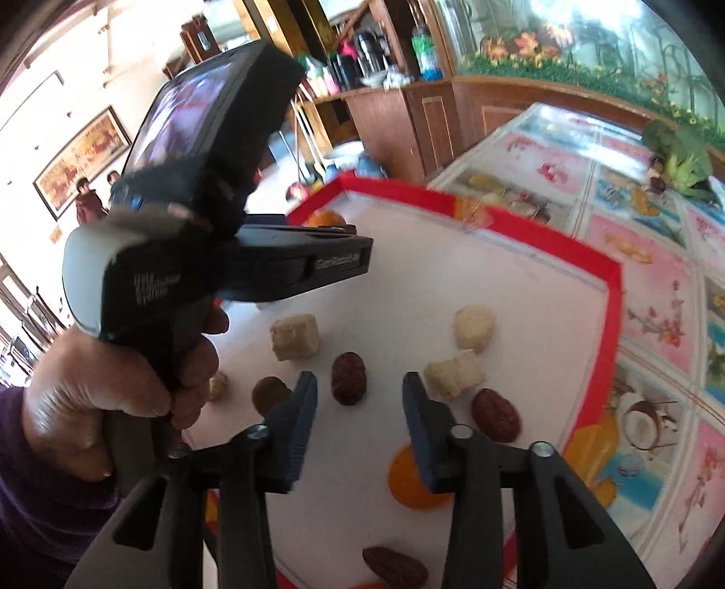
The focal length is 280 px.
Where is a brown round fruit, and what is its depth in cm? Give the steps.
Position in the image: (348, 367)
Edges: (348, 352), (348, 405)
Size in the image = 405 − 352 = 53 px
Real size ≈ 2.8 cm
Depth = focal length × real size / size in the image = 280 × 2.8 / 53 = 14.8 cm
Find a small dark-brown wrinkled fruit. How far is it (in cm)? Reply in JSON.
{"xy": [497, 418], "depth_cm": 10.9}
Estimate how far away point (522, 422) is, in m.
0.113
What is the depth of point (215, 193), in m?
0.068
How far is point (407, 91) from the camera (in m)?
1.026
